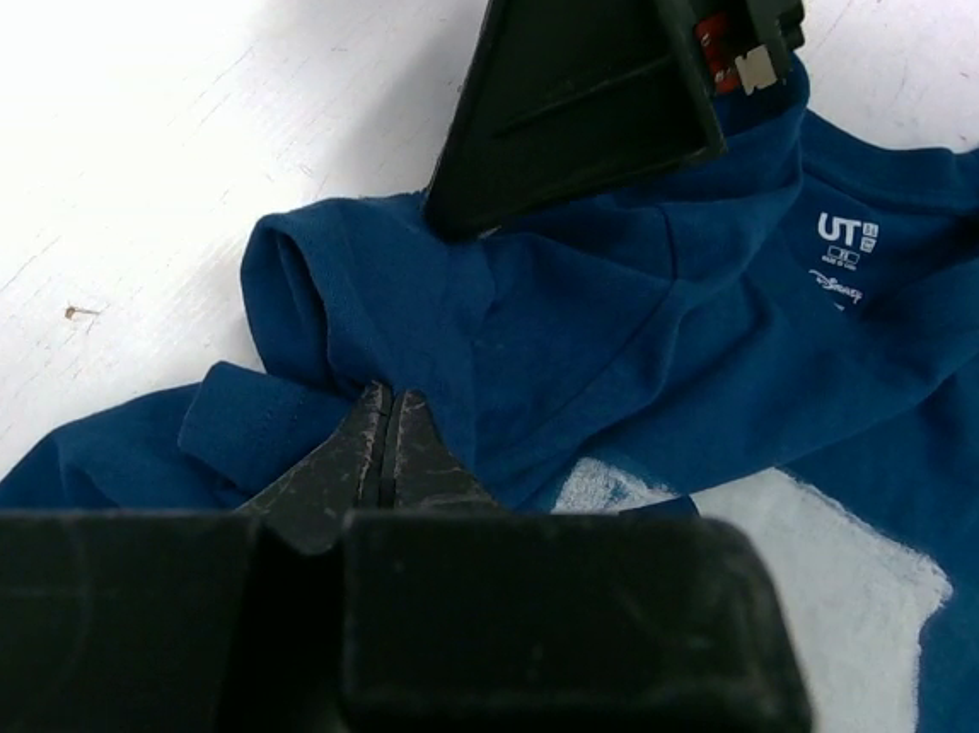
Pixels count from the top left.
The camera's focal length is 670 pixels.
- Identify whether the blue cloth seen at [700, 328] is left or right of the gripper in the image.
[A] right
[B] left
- A
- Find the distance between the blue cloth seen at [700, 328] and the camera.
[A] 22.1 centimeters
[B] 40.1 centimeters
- A
